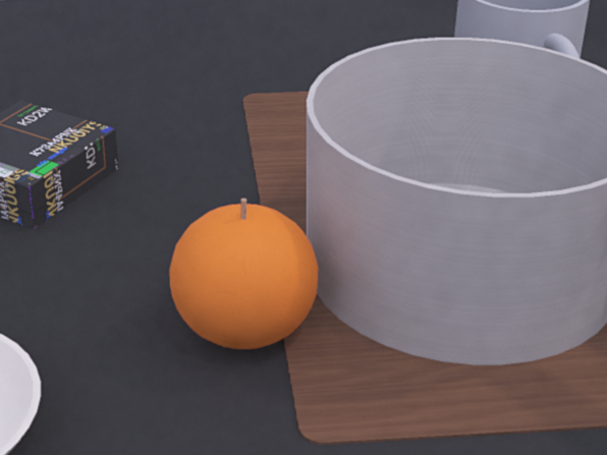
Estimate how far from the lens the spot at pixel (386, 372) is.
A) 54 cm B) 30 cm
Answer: A
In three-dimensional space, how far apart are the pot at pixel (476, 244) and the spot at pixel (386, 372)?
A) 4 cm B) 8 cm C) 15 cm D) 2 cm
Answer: B
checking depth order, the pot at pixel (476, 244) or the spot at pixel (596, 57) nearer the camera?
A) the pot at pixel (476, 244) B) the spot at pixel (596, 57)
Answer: A
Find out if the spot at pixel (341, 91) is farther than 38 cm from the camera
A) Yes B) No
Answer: A
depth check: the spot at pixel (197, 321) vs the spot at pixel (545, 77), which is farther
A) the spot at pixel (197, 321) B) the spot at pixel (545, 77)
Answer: B
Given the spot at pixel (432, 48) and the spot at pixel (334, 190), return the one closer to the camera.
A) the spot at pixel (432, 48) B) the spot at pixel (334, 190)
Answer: B
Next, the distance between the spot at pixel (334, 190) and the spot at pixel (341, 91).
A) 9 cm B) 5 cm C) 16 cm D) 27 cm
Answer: A
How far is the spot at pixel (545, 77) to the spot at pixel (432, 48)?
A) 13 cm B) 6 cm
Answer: B
